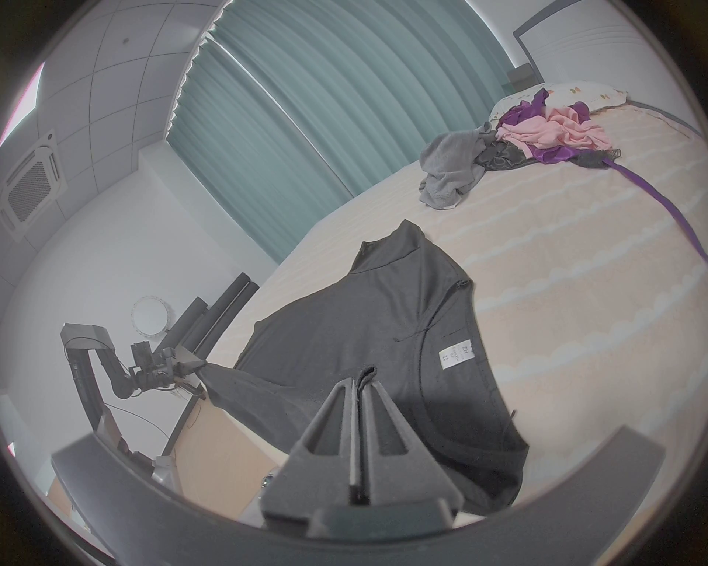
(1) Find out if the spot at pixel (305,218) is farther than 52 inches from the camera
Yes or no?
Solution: Yes
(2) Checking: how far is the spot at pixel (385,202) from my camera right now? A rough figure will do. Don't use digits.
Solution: Twenty-eight inches
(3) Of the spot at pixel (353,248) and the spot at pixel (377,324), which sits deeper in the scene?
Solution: The spot at pixel (353,248)
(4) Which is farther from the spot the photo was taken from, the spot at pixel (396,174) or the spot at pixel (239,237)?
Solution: The spot at pixel (239,237)
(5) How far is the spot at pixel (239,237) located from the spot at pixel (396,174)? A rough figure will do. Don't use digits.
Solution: Eighty-nine inches
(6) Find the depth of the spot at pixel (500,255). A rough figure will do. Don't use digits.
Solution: Eight inches
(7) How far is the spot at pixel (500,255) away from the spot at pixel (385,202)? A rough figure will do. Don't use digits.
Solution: Twenty-three inches
